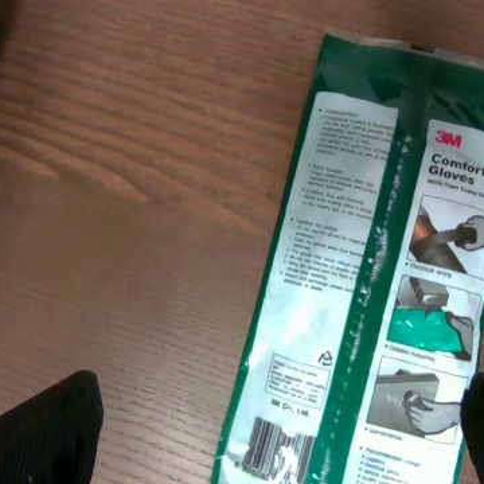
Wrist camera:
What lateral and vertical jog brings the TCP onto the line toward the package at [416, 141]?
3.2 in to the right and 0.5 in up
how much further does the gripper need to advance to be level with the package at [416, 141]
7.3 in
